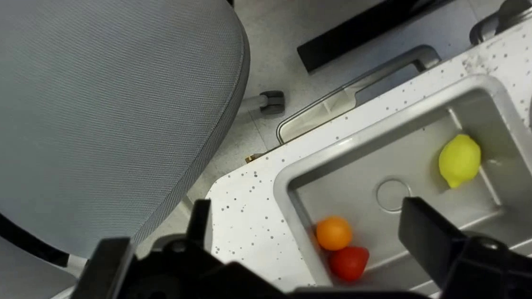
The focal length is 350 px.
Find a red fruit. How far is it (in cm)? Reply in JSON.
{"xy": [349, 263], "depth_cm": 38.6}
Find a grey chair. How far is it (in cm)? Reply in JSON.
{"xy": [101, 109], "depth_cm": 49.1}
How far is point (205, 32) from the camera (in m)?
0.485
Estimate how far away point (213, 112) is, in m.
0.494
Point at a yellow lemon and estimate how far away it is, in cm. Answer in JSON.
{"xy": [460, 160], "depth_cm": 37.3}
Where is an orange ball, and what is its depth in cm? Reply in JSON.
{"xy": [334, 233], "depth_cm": 39.5}
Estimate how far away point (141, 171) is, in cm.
50.1
